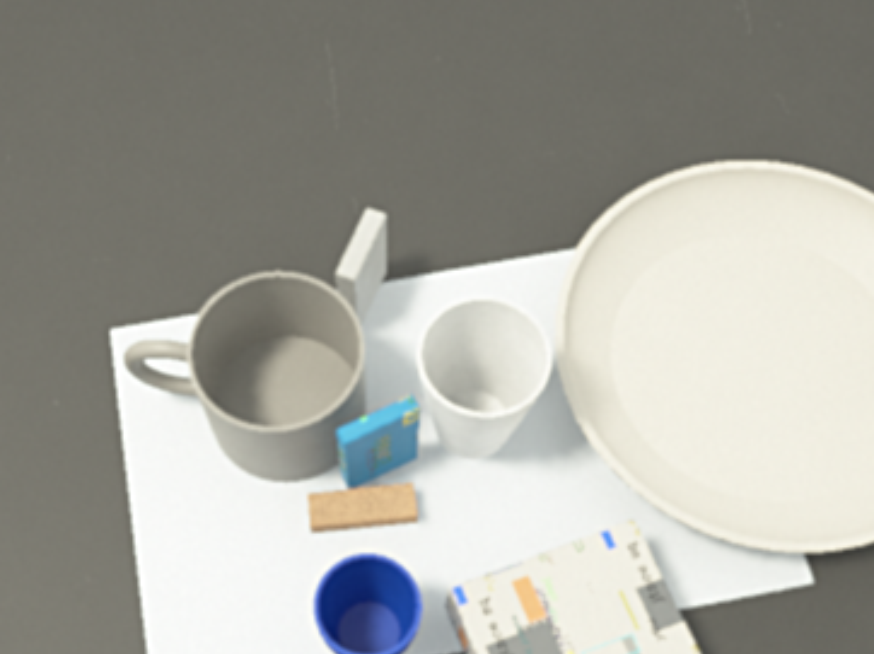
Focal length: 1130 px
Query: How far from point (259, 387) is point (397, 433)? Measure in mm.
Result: 94 mm
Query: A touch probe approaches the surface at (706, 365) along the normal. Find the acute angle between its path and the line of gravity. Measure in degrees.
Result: 0 degrees
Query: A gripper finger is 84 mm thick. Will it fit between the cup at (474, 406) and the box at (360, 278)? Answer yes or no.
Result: no
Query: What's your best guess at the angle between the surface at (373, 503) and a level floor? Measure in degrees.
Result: 0 degrees
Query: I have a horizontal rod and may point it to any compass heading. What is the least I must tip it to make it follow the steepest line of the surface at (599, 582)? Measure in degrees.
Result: 0 degrees
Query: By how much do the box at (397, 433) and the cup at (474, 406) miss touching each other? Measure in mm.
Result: 6 mm
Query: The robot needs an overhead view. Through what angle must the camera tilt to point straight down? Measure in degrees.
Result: 28 degrees
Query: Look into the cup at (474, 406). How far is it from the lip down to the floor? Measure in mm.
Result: 79 mm
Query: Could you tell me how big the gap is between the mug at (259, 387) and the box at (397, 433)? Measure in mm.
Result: 6 mm
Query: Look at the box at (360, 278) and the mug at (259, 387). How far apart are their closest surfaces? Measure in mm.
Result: 14 mm
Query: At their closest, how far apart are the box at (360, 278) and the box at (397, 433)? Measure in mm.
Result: 71 mm
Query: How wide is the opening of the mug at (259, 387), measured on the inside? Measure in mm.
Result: 80 mm
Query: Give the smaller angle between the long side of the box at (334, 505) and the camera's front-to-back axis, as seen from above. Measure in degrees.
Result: 78 degrees
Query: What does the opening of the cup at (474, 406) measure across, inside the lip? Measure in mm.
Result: 58 mm
